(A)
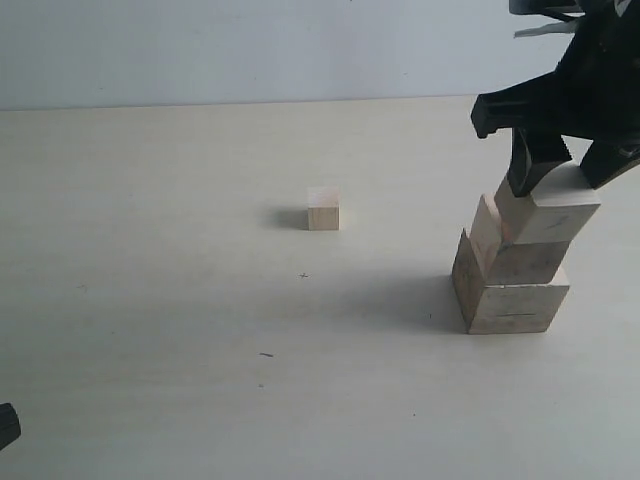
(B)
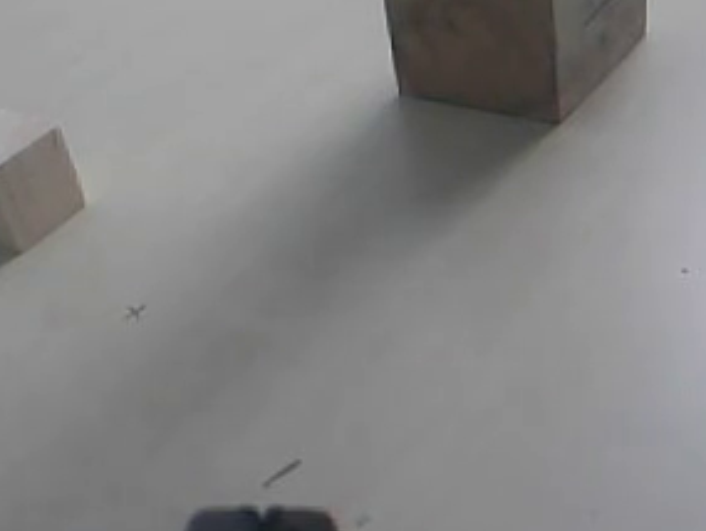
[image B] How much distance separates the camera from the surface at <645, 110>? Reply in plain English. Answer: In camera coordinates, the surface at <645, 110> has a depth of 46.4 centimeters.
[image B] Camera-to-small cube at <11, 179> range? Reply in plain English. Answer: The z-distance from the camera to the small cube at <11, 179> is 45.5 centimeters.
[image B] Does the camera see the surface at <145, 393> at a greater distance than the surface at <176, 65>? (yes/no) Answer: No
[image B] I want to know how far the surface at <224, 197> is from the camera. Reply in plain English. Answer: Looking through the camera, the surface at <224, 197> is about 47.3 centimeters away.
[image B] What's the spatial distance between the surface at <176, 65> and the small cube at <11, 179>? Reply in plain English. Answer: The 3D distance between the surface at <176, 65> and the small cube at <11, 179> comes to 14.2 centimeters.
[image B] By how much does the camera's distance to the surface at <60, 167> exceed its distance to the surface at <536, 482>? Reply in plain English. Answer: The front-to-back separation from the surface at <536, 482> back to the surface at <60, 167> is 13.9 centimeters.
